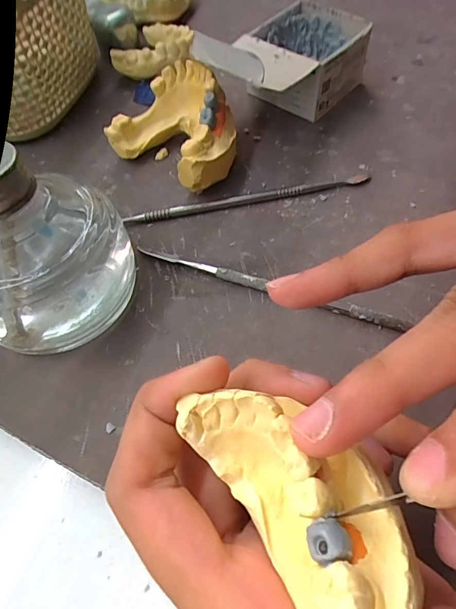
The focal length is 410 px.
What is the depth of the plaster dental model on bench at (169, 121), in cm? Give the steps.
Endpoints: (118, 156), (209, 68)
Physical span ≈ 6.9 cm
Span in pixels = sqrt((209 - 118)^2 + (156 - 68)^2) = 127 px
Distance from the camera = focal length * physical span / span in pixels = 410 * 6.9 / 127 = 22.3 cm
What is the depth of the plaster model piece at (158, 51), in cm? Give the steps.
Endpoints: (116, 71), (191, 29)
Physical span ≈ 5.9 cm
Span in pixels = sqrt((191 - 116)^2 + (71 - 29)^2) = 86 px
Distance from the camera = focal length * physical span / span in pixels = 410 * 5.9 / 86 = 28.1 cm
